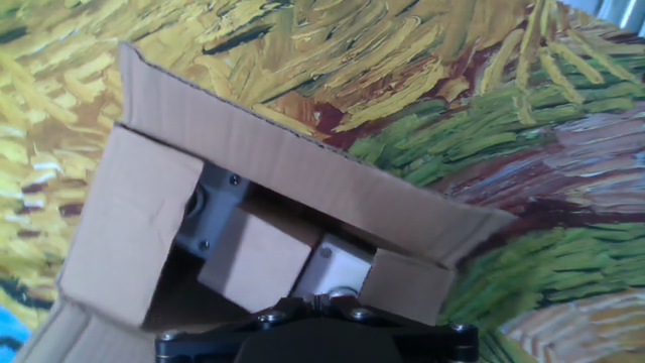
How far does the camera sit from pixel (510, 203)? No need to be exact. Answer in a sentence. From where the picture was taken, pixel (510, 203) is about 397 mm away.
Could you tell me how far apart pixel (108, 289) and pixel (174, 282) really are? No need to be exact. Answer in a sentence. As the crow flies, pixel (108, 289) to pixel (174, 282) is 66 mm.
Say the depth of pixel (174, 282). No need to be exact. Answer in a sentence. From where the picture was taken, pixel (174, 282) is about 327 mm away.
does pixel (220, 182) sit closer to the lens than pixel (389, 103) does yes
Does the camera see pixel (528, 249) from a shorter distance than pixel (108, 289)? no
Report the depth value at pixel (244, 149). No need to be exact. Answer in a sentence. The estimated depth of pixel (244, 149) from the camera is 237 mm.
Please give distance of pixel (528, 249) from pixel (510, 203). No need to be exact. Answer in a sentence. The direct distance between pixel (528, 249) and pixel (510, 203) works out to 44 mm.
How long would a straight line from pixel (389, 103) to pixel (220, 182) be? No need to be exact. Answer in a sentence. The actual distance between pixel (389, 103) and pixel (220, 182) is close to 163 mm.
